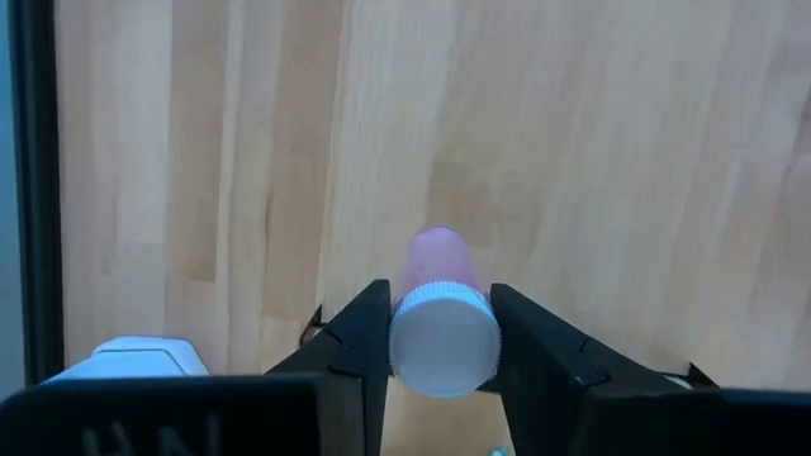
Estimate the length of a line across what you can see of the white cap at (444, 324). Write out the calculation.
Physical span ≈ 2.7 cm
Edge pixels: (444, 281), (444, 397)
Span in the image = 397 - 281 = 116 px
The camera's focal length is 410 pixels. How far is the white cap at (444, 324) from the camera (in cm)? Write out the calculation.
Distance = focal length * physical span / span in the image = 410 * 2.7 / 116 = 9.5 cm
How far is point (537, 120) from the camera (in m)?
0.198
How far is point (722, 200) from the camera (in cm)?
20.0
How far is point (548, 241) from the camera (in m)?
0.208
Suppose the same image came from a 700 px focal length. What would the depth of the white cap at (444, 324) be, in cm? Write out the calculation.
Distance = focal length * physical span / span in the image = 700 * 2.7 / 116 = 16.3 cm
